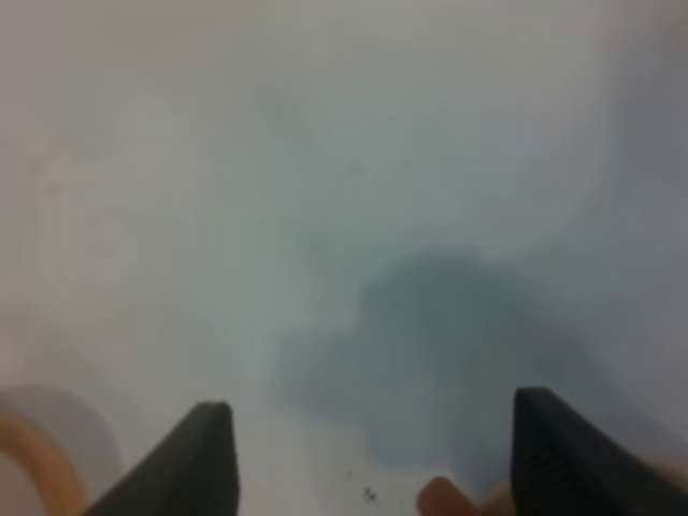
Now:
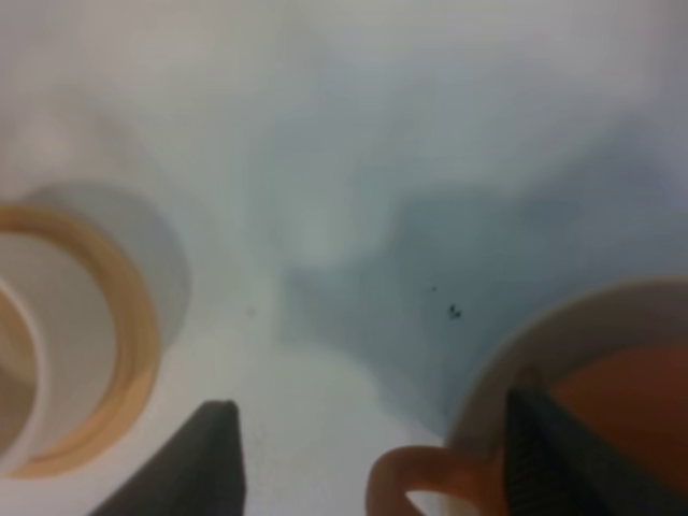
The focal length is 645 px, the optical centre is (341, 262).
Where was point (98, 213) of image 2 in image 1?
[50, 417]
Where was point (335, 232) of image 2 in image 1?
[267, 427]
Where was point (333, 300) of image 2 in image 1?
[266, 491]
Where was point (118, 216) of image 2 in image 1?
[68, 419]
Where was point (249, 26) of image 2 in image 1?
[192, 251]
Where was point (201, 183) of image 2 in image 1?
[146, 386]
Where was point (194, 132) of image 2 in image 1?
[141, 341]
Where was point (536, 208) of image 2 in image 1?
[443, 399]
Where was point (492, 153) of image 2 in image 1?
[402, 352]
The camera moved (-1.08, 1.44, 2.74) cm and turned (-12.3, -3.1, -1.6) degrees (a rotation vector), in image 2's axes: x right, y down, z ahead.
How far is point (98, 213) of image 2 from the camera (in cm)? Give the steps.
Same point in image 1: (50, 417)
Lens distortion: small
Corrected for the turn = (50, 417) rotated by (12.3, 3.1, 1.6) degrees = (96, 267)
Disparity in y = 267 - 213 = 54 px
Pixels from centre = 267 - 262 = 5 px
Depth = (focal length * move down - pixels from centre * move ahead) / disparity = (645 * 1.44 - 5 * 2.74) / 54 = (928.8 - 13.7) / 54 = 915.1 / 54 = 16.9 cm
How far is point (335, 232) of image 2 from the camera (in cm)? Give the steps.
Same point in image 1: (267, 427)
Lens distortion: small
Corrected for the turn = (267, 427) rotated by (12.3, 3.1, 1.6) degrees = (301, 283)
Disparity in y = 283 - 232 = 51 px
Pixels from centre = 283 - 262 = 21 px
Depth = (focal length * move down - pixels from centre * move ahead) / disparity = (645 * 1.44 - 21 * 2.74) / 51 = (928.8 - 57.54) / 51 = 871.26 / 51 = 17.1 cm
